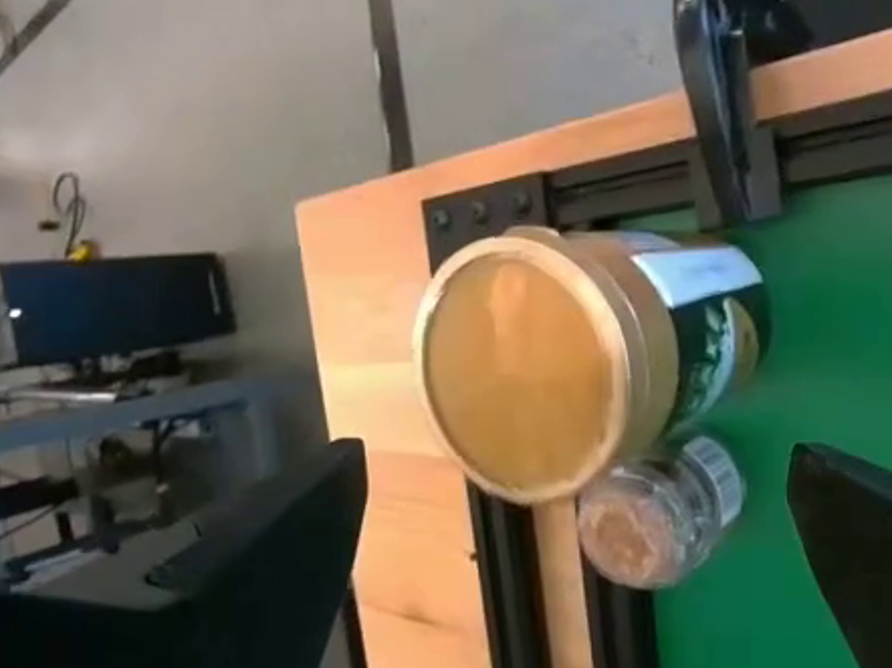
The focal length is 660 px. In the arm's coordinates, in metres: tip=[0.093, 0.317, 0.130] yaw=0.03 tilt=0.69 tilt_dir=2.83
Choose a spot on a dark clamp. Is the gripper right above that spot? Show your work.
Dark clamp: pixel (721, 99)
Spot straight below the gripper: (636, 437)
Gap right in the picture ≈ -0.010 m (measured parallel to the ground, though from here the point appears right of the landing spot)
Gap up in the picture ≈ 0.079 m
Picture right, in the arm's axes = (cos(yaw), sin(yaw)) = (cos(0.03), sin(0.03)) = (1.000, 0.030)
Picture up, in the arm's axes = (-sin(yaw), cos(yaw)) = (-0.030, 1.000)
Move = gap right · picture right + gap up · picture up = -0.010 · (1.000, 0.030) + 0.079 · (-0.030, 1.000) = (-0.012, 0.079) m
Goal = tip + move = (0.093, 0.317) + (-0.012, 0.079) = (0.081, 0.396) m
Length of the move = √((-0.012)² + 0.079²) = 0.080 m
Lined up (within 0.02 m)? 0.080 ≥ 0.02, so no
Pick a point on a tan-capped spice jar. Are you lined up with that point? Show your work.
Tan-capped spice jar: pixel (545, 362)
Spot straight below the gripper: (636, 437)
Gap right in the picture ≈ -0.016 m
Gap up in the picture ≈ 0.015 m
Picture right, in the arm's axes = (cos(yaw), sin(yaw)) = (cos(0.03), sin(0.03)) = (1.000, 0.030)
Picture up, in the arm's axes = (-sin(yaw), cos(yaw)) = (-0.030, 1.000)
Move = gap right · picture right + gap up · picture up = -0.016 · (1.000, 0.030) + 0.015 · (-0.030, 1.000) = (-0.016, 0.015) m
Goal = tip + move = (0.093, 0.317) + (-0.016, 0.015) = (0.077, 0.332) m
Length of the move = √((-0.016)² + 0.015²) = 0.022 m
Lined up (within 0.02 m)? 0.022 ≥ 0.02, so no
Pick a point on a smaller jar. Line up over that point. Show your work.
Smaller jar: pixel (660, 517)
Spot straight below the gripper: (636, 437)
Gap right in the picture ≈ -0.018 m (measured parallel to the ground, though from here the point appears right of the landing spot)
Gap up in the picture ≈ -0.037 m
Picture right, in the arm's axes = (cos(yaw), sin(yaw)) = (cos(0.03), sin(0.03)) = (1.000, 0.030)
Picture up, in the arm's axes = (-sin(yaw), cos(yaw)) = (-0.030, 1.000)
Move = gap right · picture right + gap up · picture up = -0.018 · (1.000, 0.030) + (-0.037) · (-0.030, 1.000) = (-0.017, -0.038) m
Goal = tip + move = (0.093, 0.317) + (-0.017, -0.038) = (0.076, 0.279) m
Length of the move = √((-0.017)² + (-0.038)²) = 0.042 m
Lined up before moving (within 0.02 m)? 0.042 ≥ 0.02, so no
